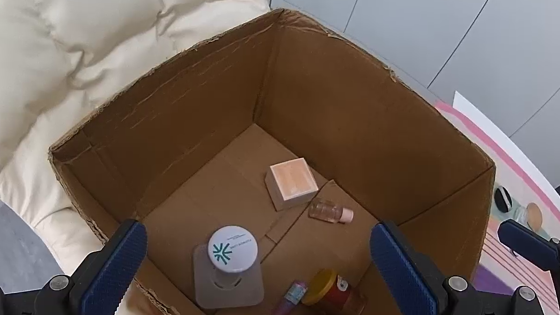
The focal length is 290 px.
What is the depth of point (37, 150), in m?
0.241
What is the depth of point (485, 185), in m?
0.219
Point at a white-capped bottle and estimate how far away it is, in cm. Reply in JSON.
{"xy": [233, 255], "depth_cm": 30.3}
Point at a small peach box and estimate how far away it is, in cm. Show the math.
Position in the image: (291, 181)
Edge pixels: (284, 161), (297, 204)
Size in the image = √((297 - 284)² + (204 - 161)²) = 45 px
Physical size ≈ 5.8 cm
Distance from the camera = focal length · physical size / size in the image = 290 · 5.8 / 45 = 37.4 cm
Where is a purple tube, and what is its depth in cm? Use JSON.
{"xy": [288, 299], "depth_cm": 30.8}
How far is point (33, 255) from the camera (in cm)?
62.7
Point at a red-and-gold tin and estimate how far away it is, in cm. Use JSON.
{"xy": [336, 296], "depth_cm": 28.6}
